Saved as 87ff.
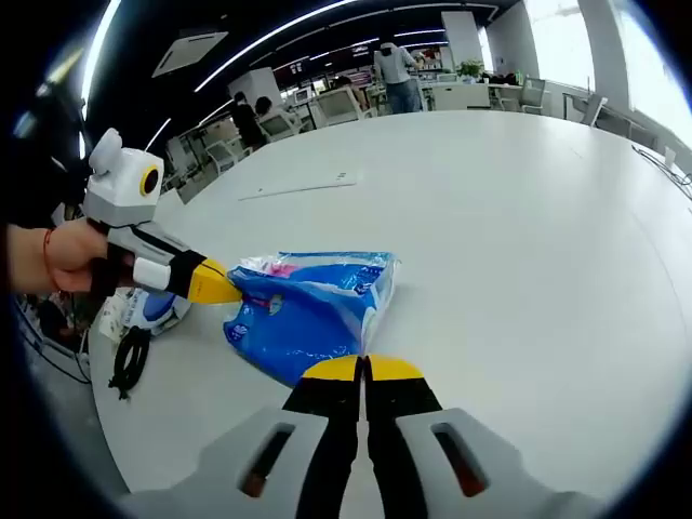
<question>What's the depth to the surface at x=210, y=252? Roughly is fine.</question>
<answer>31 cm</answer>
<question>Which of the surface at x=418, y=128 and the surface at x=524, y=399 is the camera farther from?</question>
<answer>The surface at x=418, y=128</answer>
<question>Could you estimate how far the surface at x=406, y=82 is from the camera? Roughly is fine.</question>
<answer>195 cm</answer>
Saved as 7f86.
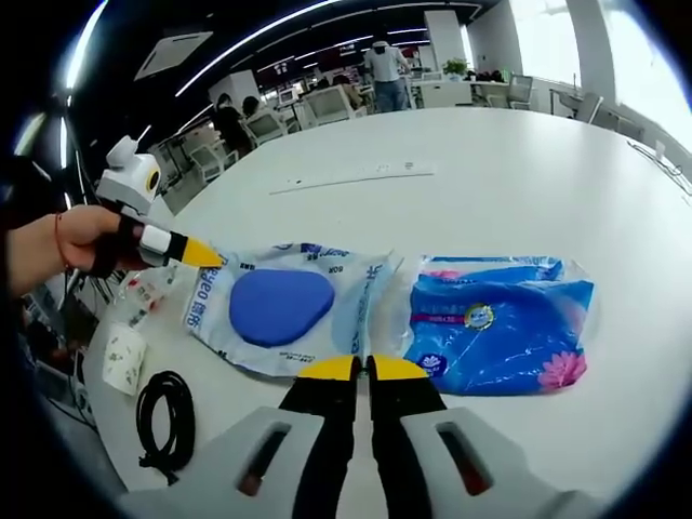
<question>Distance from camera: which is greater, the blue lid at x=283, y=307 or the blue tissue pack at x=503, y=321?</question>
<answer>The blue lid</answer>
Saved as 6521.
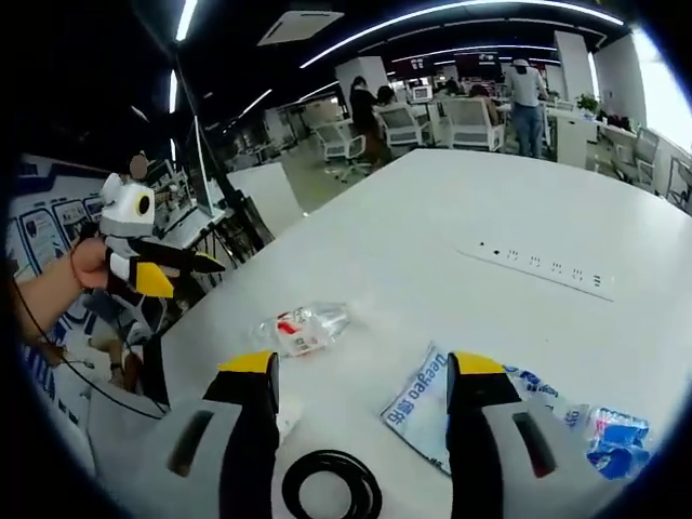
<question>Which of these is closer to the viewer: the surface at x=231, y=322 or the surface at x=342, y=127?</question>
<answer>The surface at x=231, y=322</answer>
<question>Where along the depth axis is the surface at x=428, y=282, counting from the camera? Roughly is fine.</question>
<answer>33 cm</answer>
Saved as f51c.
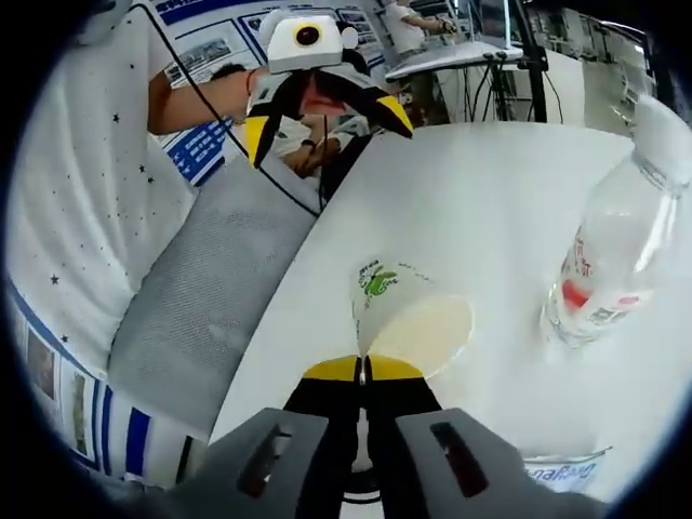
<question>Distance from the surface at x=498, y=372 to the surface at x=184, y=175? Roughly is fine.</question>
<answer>147 cm</answer>
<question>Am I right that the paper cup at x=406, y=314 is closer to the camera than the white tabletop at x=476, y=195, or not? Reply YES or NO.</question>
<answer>YES</answer>
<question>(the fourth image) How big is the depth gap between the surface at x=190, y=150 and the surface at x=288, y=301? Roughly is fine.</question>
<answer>70 cm</answer>
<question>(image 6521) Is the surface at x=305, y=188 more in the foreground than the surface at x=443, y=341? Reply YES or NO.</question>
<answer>NO</answer>
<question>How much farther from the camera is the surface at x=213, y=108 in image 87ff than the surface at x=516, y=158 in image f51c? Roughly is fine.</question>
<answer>363 cm</answer>
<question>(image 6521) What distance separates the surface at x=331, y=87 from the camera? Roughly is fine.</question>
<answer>418 cm</answer>
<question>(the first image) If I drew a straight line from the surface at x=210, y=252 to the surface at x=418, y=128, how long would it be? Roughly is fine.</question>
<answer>55 cm</answer>
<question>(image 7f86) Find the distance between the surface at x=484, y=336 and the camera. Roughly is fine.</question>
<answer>11 cm</answer>
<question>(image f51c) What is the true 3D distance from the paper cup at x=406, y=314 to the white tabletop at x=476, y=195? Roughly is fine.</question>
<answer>22 cm</answer>
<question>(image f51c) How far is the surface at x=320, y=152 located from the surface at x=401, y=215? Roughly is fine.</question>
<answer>70 cm</answer>
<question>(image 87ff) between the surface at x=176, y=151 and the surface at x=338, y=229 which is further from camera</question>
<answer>The surface at x=176, y=151</answer>
